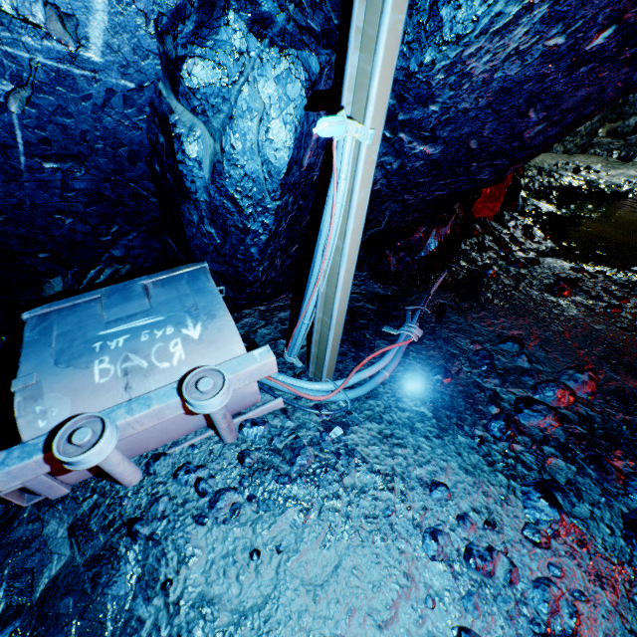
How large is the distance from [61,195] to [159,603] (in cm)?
259

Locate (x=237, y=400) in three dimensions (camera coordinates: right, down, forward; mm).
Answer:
(-595, 602, 2336)

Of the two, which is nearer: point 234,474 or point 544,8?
point 544,8

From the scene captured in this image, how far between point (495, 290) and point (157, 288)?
13.2ft

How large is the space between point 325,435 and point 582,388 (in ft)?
7.64

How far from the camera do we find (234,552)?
1.80 metres

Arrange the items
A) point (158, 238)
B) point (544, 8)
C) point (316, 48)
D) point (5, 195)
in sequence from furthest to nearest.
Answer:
point (158, 238) → point (5, 195) → point (316, 48) → point (544, 8)

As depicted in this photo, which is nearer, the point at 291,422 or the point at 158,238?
the point at 291,422

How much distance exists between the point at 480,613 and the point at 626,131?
17.5 m

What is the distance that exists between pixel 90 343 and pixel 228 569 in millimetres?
1626

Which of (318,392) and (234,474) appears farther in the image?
(318,392)

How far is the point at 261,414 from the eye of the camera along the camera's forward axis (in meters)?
2.51

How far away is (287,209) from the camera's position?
7.93ft

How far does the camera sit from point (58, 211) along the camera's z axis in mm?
2340

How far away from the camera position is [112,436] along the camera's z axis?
1.72m

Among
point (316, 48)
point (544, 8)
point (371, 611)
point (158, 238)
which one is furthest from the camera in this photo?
point (158, 238)

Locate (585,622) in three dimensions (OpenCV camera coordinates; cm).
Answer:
(135, 154, 161)

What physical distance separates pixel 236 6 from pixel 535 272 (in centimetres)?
495

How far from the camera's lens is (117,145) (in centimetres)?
206

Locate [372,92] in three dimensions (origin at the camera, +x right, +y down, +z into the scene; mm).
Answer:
(241, -1006, 1415)

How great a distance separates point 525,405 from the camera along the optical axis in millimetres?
2633

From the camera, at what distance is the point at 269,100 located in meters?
1.80

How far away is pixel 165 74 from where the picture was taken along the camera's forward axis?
1770 mm
